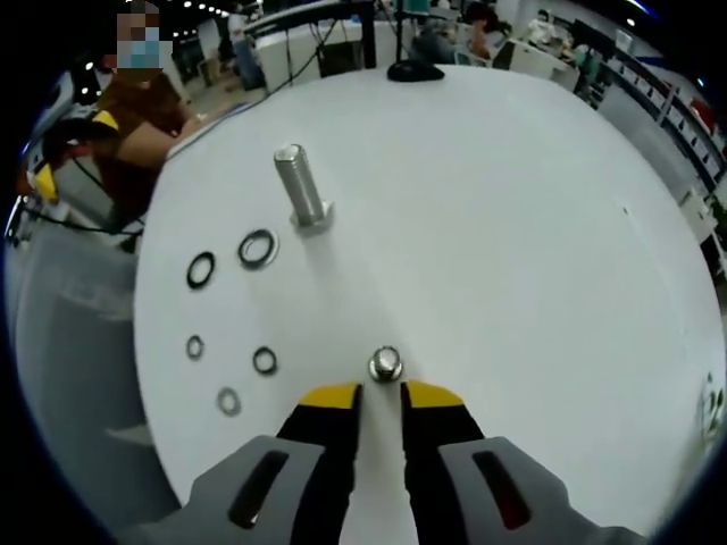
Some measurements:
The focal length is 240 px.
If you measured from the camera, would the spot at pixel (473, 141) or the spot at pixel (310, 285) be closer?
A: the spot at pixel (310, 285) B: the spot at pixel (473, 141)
A

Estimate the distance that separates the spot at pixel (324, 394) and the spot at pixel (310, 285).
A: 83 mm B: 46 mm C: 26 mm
A

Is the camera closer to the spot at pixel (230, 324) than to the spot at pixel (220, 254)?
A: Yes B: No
A

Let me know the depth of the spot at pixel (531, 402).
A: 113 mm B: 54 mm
A

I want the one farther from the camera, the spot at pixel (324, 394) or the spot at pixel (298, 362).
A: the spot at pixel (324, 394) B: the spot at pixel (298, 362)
B

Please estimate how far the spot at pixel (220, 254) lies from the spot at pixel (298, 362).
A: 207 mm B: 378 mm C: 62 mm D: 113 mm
D

